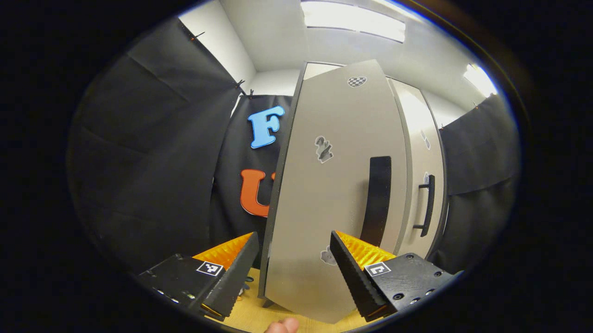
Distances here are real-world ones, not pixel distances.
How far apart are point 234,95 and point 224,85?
0.137 metres

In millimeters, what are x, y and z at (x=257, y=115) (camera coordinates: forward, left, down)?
(934, 266, -413)

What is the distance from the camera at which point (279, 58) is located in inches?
59.11

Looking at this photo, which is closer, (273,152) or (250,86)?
(273,152)

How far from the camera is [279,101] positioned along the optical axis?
980mm

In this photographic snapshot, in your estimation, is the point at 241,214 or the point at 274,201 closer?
the point at 274,201

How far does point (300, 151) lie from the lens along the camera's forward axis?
1.073 feet

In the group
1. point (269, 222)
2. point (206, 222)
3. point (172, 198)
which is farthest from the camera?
point (206, 222)

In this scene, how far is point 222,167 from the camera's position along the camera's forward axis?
0.831m

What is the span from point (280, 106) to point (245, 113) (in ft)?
0.837

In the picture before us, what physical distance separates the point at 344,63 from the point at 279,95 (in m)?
1.251

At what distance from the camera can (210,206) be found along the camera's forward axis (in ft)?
2.533

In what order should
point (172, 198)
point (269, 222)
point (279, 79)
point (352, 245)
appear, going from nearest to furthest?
1. point (352, 245)
2. point (269, 222)
3. point (172, 198)
4. point (279, 79)

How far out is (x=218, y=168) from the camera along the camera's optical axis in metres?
0.827

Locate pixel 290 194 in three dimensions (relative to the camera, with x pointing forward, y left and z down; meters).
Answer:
(0.311, 0.013, 0.062)

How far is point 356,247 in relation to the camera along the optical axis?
0.104 metres

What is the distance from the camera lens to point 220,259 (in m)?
0.079

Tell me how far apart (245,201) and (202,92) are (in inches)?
30.44

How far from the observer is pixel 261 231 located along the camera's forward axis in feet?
2.508

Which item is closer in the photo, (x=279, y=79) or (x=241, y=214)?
(x=241, y=214)

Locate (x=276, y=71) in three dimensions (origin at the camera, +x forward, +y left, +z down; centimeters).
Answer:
(168.1, 28.1, -156.6)

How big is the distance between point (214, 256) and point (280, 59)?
229.0 cm

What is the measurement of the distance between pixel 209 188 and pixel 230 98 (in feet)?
2.312
